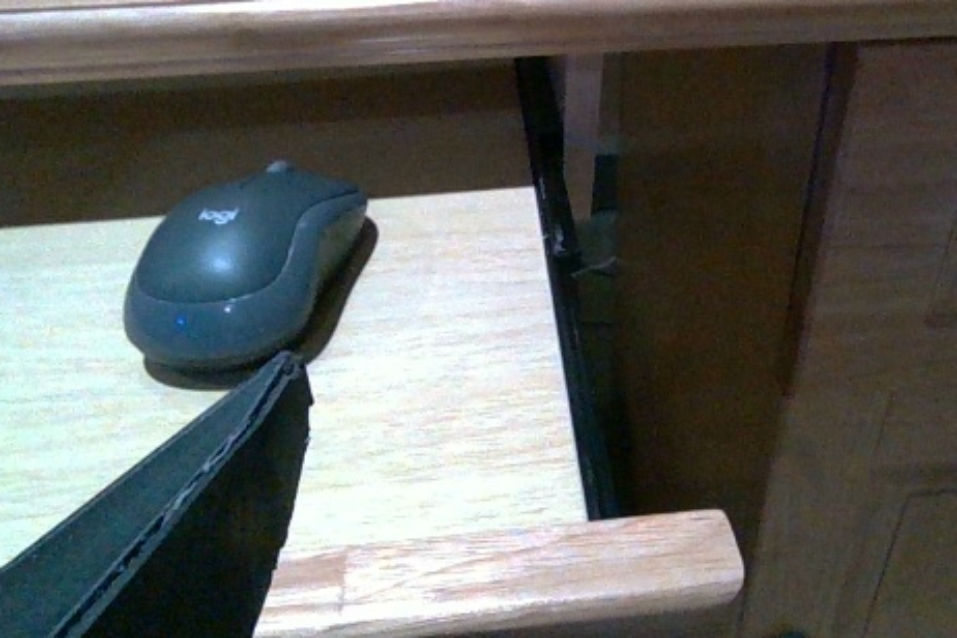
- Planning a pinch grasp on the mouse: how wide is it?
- 2.1 inches.
